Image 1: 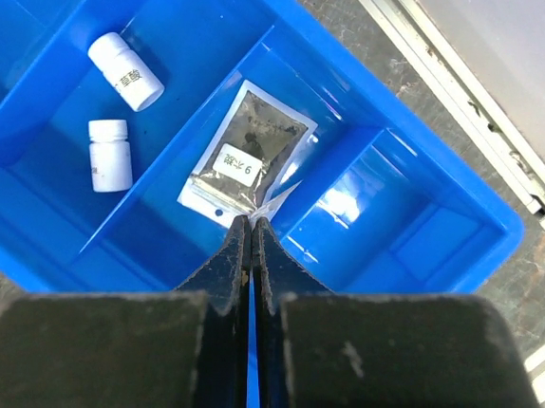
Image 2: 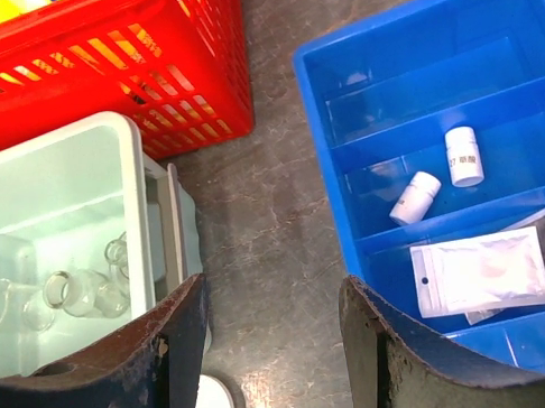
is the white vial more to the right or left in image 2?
right
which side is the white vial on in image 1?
left
